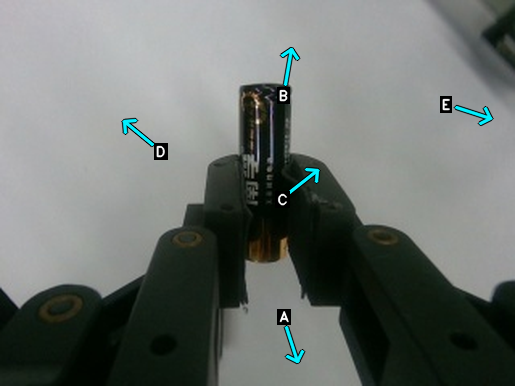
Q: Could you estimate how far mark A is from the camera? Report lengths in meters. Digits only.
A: 0.151
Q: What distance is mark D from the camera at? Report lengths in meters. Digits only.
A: 0.146
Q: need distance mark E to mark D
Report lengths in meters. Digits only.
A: 0.148
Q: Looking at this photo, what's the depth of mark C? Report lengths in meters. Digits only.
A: 0.095
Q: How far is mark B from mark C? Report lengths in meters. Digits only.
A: 0.070
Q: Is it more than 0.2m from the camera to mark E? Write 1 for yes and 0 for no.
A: 0
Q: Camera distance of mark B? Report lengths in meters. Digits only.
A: 0.142
